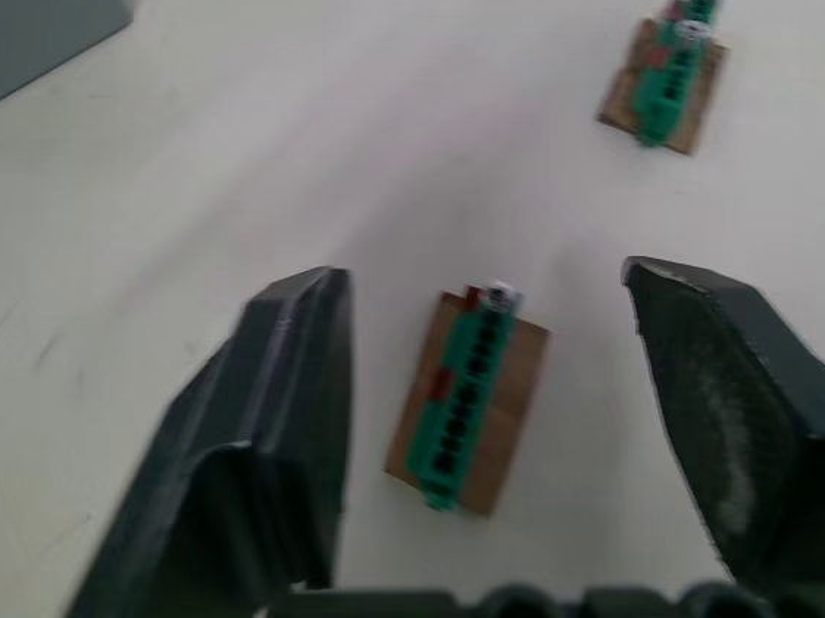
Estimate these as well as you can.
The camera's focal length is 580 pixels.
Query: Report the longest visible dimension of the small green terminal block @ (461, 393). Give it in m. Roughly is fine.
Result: 0.05 metres
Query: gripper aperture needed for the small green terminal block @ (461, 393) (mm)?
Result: 12 millimetres
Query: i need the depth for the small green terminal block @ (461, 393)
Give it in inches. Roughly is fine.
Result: 5 inches
